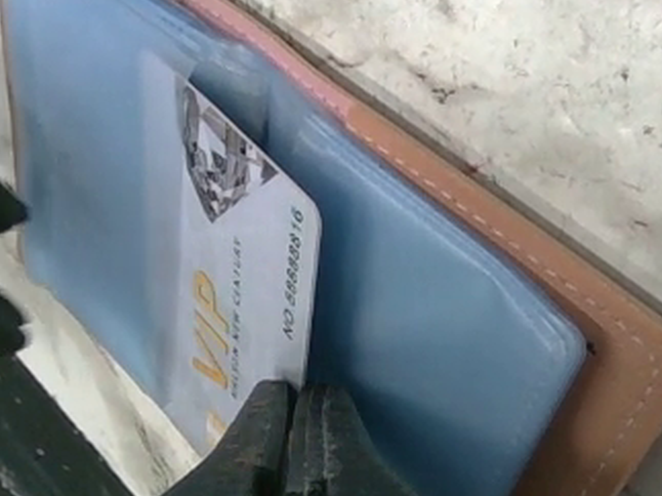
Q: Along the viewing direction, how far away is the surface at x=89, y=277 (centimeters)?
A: 20.4 centimeters.
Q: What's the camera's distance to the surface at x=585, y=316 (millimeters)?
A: 110 millimeters.
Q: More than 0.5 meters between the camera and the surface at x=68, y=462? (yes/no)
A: No.
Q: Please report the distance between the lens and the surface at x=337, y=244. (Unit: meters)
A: 0.135 meters.
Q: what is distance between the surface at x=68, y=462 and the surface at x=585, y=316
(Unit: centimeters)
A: 21.1 centimeters.
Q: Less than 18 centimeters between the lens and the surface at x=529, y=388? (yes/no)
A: Yes.
